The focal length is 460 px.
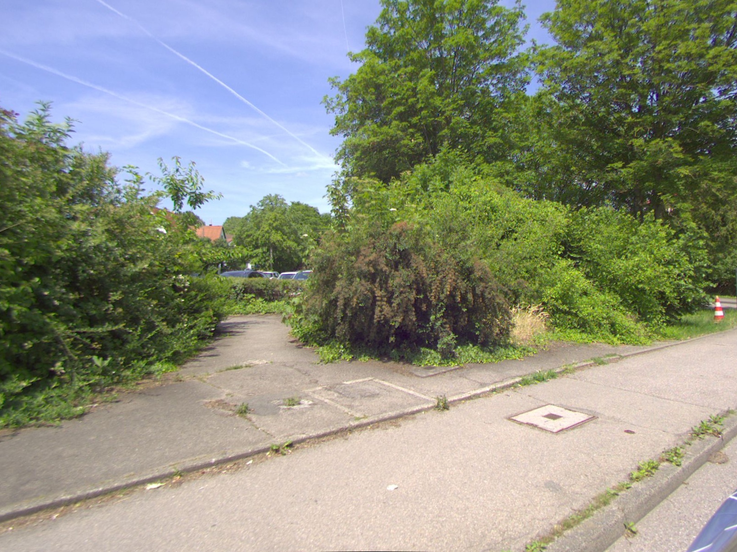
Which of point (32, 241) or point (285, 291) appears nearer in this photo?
point (32, 241)

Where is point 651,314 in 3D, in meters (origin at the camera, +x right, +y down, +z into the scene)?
(6.18, 0.80, 9.87)

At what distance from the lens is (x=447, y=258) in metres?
6.44

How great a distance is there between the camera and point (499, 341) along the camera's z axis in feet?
23.5

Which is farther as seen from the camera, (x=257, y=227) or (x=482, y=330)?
(x=257, y=227)

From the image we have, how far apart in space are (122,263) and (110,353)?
193 centimetres

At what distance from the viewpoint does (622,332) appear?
9.11m

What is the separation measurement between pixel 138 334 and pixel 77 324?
38.5 inches

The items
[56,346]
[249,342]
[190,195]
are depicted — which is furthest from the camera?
[190,195]

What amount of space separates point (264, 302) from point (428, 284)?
10132mm

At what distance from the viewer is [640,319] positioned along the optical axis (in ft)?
32.5

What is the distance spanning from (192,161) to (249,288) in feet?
20.1

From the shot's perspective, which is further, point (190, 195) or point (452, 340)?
point (190, 195)

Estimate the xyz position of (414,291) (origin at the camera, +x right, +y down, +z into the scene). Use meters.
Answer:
(0.67, 0.22, 6.54)

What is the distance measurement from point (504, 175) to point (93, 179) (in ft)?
53.5

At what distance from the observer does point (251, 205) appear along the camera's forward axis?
77.3m

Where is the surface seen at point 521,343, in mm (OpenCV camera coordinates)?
(2519, 1074, 7482)

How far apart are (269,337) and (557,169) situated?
30.9 metres

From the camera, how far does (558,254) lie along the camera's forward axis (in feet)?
37.1

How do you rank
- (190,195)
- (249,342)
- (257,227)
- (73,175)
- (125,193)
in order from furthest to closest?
(257,227) > (190,195) > (249,342) > (125,193) > (73,175)

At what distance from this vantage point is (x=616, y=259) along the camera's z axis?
33.4 feet

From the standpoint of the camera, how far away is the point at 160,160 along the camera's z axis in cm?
989

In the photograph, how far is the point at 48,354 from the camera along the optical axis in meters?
5.04
